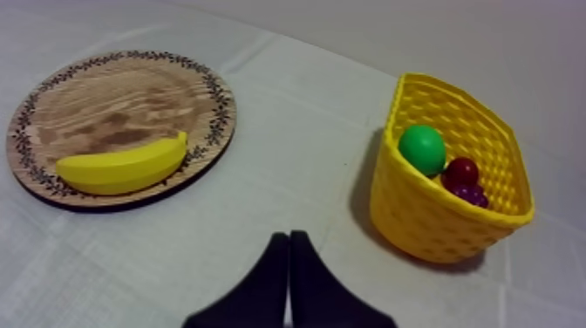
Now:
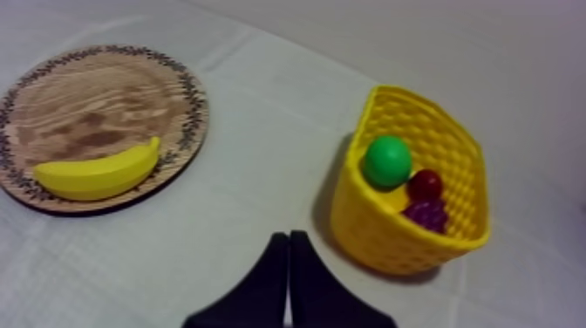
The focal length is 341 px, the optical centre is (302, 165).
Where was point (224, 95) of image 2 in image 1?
[250, 94]
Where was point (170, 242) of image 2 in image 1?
[201, 236]
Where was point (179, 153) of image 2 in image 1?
[207, 148]
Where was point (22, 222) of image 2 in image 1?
[41, 218]
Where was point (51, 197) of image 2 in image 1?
[73, 192]
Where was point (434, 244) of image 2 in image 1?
[483, 220]
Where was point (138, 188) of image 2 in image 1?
[166, 182]
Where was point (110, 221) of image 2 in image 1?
[136, 216]
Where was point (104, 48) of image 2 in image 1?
[125, 53]
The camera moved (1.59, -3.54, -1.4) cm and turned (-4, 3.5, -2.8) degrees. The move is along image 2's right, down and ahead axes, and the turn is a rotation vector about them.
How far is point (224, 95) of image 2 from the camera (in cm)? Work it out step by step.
Match in image 1: (250, 94)
Lens distortion: small
Without the rotation = (250, 94) rotated by (4, -3.5, 2.8) degrees = (232, 65)
Shift in y = 65 − 95 = -30 px
Pixels from centre = 65 − 165 = -100 px
Depth = (focal length × move down − pixels from centre × move ahead) / shift = (341 × (-3.54) − (-100) × (-1.4)) / (-30) = (-1207.14 − 140) / (-30) = -1347.14 / (-30) = 44.9 cm
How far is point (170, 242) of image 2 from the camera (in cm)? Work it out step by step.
Match in image 1: (201, 236)
Lens distortion: too large to triangulate
Estimated depth ≈ 30.2 cm
